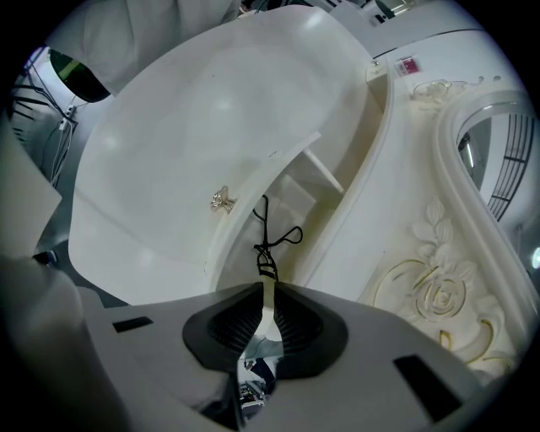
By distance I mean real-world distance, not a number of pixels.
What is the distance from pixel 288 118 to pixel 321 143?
0.201 feet

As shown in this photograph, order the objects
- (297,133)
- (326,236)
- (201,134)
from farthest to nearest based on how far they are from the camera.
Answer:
(297,133), (201,134), (326,236)

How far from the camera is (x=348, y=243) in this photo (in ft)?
0.32

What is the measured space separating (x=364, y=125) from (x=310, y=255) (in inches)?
11.23

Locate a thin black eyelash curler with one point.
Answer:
(266, 244)

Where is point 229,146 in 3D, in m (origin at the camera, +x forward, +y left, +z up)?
(0.123, 0.045, 0.077)

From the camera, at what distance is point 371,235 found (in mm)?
113

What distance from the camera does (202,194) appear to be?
0.12m

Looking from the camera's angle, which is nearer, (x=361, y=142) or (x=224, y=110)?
(x=224, y=110)

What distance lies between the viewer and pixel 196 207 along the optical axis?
123mm

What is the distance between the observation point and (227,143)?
0.399 feet

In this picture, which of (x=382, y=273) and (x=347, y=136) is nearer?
(x=382, y=273)

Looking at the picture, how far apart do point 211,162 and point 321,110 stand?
179mm

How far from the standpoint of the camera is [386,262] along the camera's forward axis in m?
0.14

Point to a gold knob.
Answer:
[223,199]

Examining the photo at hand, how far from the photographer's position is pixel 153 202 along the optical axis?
10.2 centimetres

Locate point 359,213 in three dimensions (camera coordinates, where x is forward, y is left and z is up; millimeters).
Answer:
(95, -74, 3)

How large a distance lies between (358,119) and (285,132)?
177 mm

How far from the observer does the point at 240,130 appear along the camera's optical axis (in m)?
0.12
